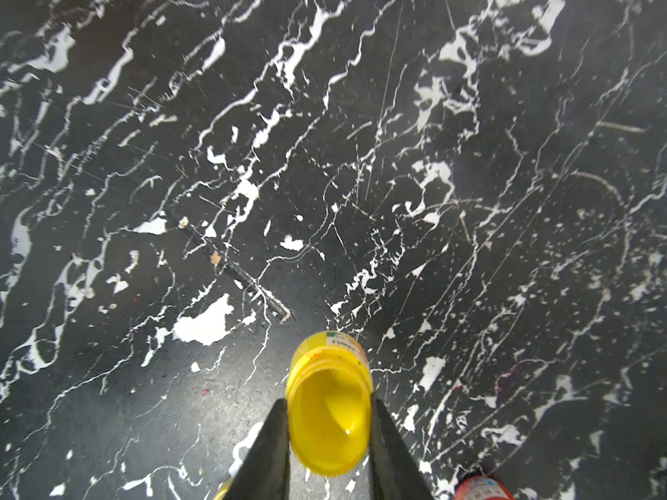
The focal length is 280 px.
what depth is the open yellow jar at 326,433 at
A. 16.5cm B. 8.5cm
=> B. 8.5cm
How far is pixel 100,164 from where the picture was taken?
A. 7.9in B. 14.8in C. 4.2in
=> A. 7.9in
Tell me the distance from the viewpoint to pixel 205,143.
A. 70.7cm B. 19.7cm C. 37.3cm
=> B. 19.7cm
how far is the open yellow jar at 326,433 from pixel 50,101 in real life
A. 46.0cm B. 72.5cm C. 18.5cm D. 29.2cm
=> D. 29.2cm
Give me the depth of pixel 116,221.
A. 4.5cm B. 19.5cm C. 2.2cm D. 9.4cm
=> B. 19.5cm
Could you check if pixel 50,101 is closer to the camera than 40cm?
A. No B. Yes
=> B. Yes
